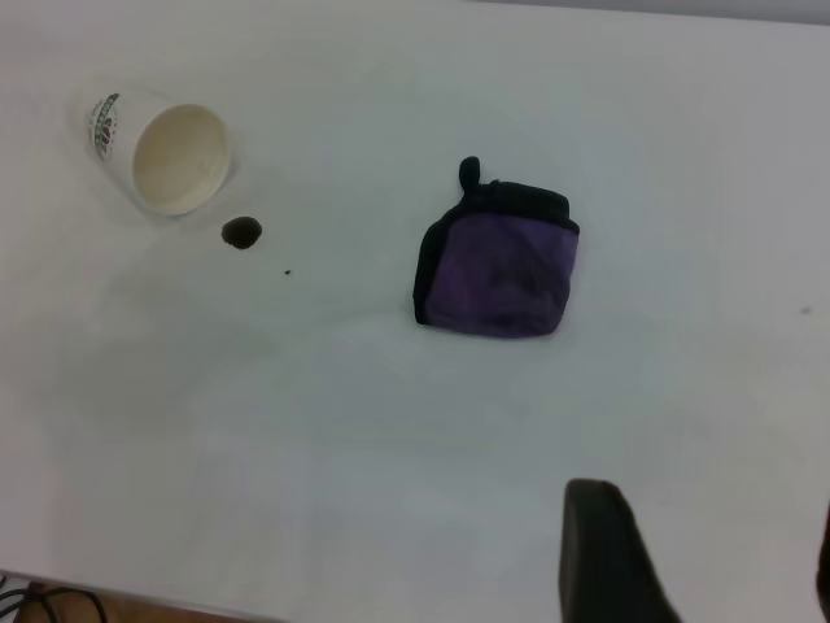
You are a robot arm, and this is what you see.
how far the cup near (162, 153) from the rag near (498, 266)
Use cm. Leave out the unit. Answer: 27.6
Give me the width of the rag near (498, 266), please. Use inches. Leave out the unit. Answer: 4.4
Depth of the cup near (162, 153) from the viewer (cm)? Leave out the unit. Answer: 61.6
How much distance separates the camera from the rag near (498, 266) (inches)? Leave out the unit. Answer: 22.1
